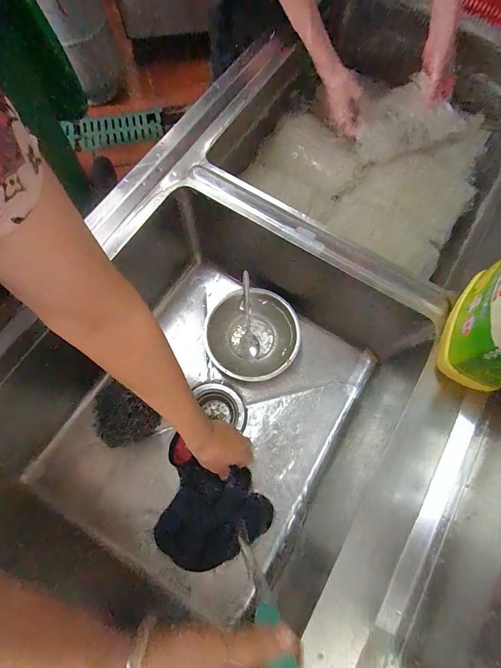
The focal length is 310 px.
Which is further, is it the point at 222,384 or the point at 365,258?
the point at 222,384

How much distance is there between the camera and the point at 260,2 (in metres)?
0.55

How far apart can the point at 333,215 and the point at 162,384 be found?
440 millimetres

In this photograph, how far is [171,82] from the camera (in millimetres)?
1495

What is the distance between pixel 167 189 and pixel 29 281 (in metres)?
0.28

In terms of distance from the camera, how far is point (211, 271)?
0.61 m

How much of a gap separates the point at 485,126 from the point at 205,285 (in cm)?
62.0

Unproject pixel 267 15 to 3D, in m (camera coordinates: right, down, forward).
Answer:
(0.030, -0.558, 0.552)

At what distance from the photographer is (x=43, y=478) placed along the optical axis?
0.49m

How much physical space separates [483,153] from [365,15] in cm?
39.9

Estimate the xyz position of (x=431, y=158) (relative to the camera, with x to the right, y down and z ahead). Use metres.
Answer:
(0.345, -0.334, 0.599)

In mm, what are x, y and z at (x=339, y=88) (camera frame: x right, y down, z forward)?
(159, -441, 566)

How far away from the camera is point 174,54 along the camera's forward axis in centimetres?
144.2

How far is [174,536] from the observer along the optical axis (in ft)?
1.62

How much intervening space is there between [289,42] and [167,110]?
1.24 metres

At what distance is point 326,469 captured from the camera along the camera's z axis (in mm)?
528

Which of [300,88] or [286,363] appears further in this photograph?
[300,88]

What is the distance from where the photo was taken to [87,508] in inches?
19.46

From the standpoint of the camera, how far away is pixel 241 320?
0.59 m

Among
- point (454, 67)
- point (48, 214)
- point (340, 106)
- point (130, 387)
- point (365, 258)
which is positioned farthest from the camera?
point (454, 67)

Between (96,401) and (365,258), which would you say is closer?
(365,258)

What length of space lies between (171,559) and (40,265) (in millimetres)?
464

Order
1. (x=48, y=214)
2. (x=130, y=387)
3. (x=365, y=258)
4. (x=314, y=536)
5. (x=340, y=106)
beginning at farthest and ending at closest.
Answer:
1. (x=340, y=106)
2. (x=314, y=536)
3. (x=365, y=258)
4. (x=130, y=387)
5. (x=48, y=214)
